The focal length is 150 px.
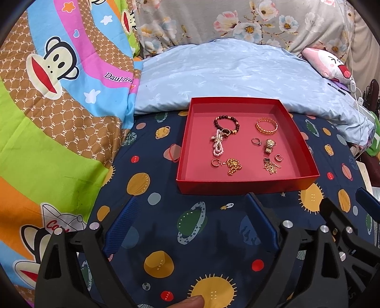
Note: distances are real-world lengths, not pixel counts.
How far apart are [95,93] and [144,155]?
27.1 cm

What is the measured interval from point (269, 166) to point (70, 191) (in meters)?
0.385

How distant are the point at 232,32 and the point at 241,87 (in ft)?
2.514

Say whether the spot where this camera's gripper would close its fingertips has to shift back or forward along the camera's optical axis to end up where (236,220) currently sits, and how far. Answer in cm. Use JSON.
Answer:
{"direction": "forward", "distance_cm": 7.0}

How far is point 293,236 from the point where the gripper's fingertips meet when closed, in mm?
95

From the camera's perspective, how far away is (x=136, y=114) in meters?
0.412

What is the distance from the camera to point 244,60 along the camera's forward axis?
594 millimetres

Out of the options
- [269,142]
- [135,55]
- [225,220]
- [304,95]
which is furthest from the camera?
[135,55]

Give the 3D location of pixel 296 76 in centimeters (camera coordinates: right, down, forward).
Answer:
(50.8, -36.8, 48.4)

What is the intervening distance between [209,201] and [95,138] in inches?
11.64

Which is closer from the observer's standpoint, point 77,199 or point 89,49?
point 77,199

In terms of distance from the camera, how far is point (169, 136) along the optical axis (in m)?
0.344

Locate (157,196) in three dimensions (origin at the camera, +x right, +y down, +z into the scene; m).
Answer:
(-0.057, 0.076, 0.246)

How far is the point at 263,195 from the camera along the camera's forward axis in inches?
8.61

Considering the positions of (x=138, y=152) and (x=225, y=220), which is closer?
(x=225, y=220)

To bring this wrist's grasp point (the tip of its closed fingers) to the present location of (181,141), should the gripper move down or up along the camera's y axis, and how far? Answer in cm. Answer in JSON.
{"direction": "up", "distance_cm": 6.3}

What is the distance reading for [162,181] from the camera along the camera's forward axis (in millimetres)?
266

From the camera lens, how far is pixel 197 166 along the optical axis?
10.89 inches

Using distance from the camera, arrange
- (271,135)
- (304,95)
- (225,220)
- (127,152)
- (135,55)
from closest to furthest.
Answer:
(225,220)
(271,135)
(127,152)
(304,95)
(135,55)

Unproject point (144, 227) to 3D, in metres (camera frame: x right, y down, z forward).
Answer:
(-0.074, 0.121, 0.210)

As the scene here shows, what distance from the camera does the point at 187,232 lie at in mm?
199

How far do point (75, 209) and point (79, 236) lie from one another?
22.2 centimetres

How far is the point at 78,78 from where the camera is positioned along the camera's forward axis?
0.306 metres

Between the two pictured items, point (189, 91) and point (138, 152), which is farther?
point (189, 91)

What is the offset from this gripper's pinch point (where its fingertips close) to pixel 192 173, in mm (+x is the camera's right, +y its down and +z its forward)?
(5, 2, 137)

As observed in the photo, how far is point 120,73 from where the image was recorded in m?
0.450

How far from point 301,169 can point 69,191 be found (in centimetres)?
44.9
